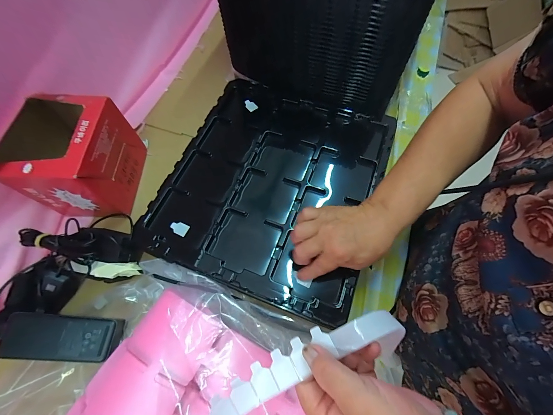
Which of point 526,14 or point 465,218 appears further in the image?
point 526,14

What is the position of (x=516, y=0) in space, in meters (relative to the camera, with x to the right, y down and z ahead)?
(1.404, -1.213, 1.487)

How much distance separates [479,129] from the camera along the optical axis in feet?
0.936

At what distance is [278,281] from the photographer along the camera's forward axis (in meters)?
0.356

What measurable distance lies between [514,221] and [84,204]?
545 millimetres

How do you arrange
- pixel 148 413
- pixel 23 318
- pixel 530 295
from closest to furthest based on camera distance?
pixel 530 295, pixel 148 413, pixel 23 318

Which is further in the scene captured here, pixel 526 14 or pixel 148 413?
pixel 526 14

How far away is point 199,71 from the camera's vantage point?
0.614m

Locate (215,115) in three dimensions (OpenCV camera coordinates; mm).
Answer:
(-115, -172, 479)

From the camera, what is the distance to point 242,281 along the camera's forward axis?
1.164ft

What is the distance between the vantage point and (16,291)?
372 millimetres

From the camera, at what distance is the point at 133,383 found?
0.972 feet

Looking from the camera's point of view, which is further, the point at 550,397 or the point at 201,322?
the point at 201,322

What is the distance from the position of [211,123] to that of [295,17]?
223 mm

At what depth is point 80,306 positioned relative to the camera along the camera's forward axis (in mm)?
397

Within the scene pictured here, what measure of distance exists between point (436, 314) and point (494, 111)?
231 mm

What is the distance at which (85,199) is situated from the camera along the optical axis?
0.402 m

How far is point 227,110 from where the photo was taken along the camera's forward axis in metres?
0.487

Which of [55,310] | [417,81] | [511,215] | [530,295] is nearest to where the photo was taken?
[530,295]

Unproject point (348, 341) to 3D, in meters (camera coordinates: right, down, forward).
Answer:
(0.062, 0.116, 0.219)

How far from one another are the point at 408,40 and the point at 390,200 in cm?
26.6

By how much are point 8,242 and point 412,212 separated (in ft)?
1.864

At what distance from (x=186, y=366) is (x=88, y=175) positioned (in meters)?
0.289
